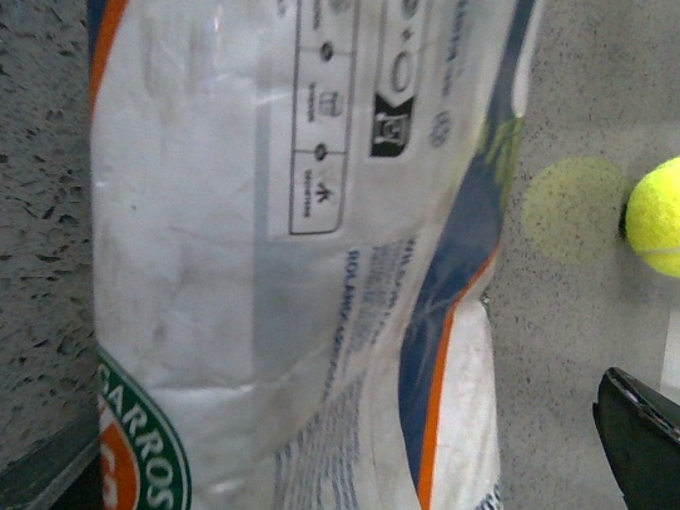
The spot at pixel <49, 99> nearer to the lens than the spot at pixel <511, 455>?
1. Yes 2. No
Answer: 1
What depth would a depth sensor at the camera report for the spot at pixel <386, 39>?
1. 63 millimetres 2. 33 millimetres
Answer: 1
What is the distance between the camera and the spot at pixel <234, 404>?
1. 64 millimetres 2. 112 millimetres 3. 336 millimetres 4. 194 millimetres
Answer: 1
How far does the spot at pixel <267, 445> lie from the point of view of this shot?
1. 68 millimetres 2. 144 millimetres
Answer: 1
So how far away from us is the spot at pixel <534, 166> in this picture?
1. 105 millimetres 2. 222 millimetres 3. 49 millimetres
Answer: 2
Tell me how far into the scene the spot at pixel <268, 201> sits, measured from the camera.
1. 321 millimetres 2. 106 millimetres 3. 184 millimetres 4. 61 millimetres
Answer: 4
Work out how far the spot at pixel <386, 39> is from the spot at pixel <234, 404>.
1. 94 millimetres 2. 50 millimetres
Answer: 2
